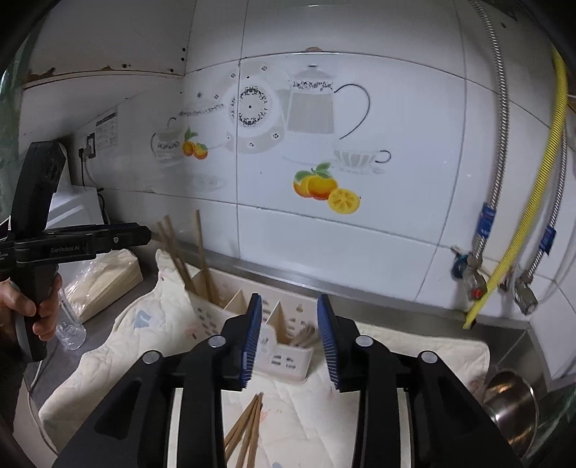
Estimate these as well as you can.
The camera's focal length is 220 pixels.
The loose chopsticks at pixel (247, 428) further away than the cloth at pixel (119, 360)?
no
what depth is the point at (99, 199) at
roughly 43.9cm
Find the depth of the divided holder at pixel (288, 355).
roughly 26.5cm
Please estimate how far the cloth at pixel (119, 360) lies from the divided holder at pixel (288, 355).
roughly 32.1cm
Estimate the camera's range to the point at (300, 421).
roughly 24.5cm
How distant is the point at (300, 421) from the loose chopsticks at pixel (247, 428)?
roughly 7.8cm
